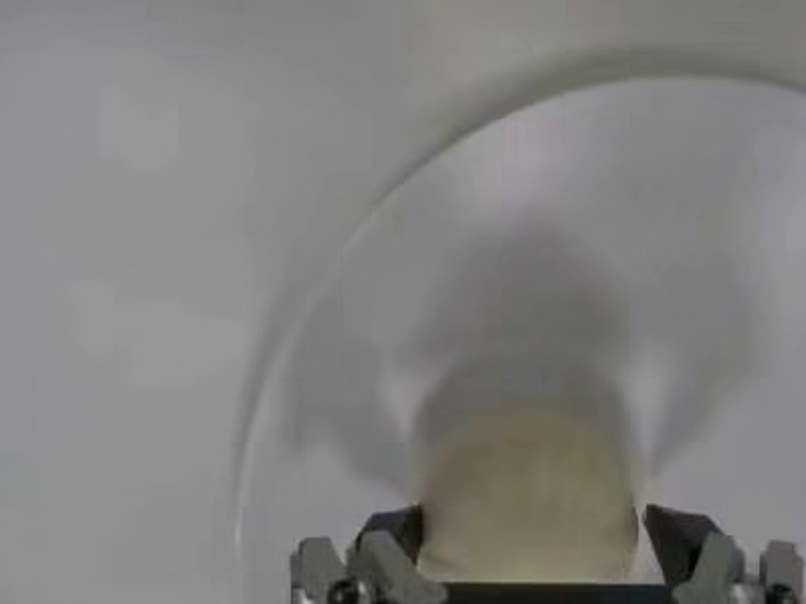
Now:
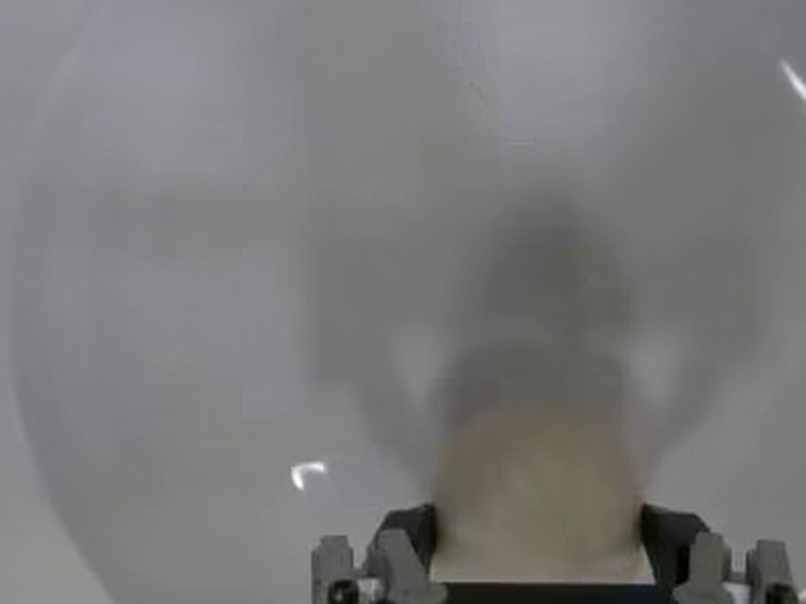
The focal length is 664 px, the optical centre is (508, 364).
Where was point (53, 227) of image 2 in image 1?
[264, 487]
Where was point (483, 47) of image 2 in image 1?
[647, 275]
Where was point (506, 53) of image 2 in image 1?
[668, 278]
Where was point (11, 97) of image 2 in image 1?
[215, 365]
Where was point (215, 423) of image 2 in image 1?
out of view
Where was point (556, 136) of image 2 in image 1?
[720, 349]
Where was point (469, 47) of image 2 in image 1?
[634, 277]
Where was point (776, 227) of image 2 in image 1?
out of view
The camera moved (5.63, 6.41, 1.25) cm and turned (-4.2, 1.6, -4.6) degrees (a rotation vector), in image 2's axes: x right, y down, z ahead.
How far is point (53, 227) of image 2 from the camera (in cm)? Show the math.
Match in image 1: (264, 487)
Lens distortion: small
Corrected for the turn = (264, 487) rotated by (4.2, -1.6, 4.6) degrees = (238, 418)
Parallax in y = 418 - 227 = 191 px
Pixels from centre = 418 - 364 = 54 px
Depth = (focal length · move down - pixels from centre · move ahead) / parallax = (664 · 6.41 - 54 · 1.25) / 191 = (4256.24 - 67.5) / 191 = 4188.74 / 191 = 21.9 cm
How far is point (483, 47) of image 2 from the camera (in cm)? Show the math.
Match in image 1: (647, 275)
Lens distortion: small
Corrected for the turn = (647, 275) rotated by (4.2, -1.6, 4.6) degrees = (638, 236)
Parallax in y = 236 - 47 = 189 px
Pixels from centre = 236 - 364 = -128 px
Depth = (focal length · move down - pixels from centre · move ahead) / parallax = (664 · 6.41 - (-128) · 1.25) / 189 = (4256.24 - (-160)) / 189 = 4416.24 / 189 = 23.4 cm
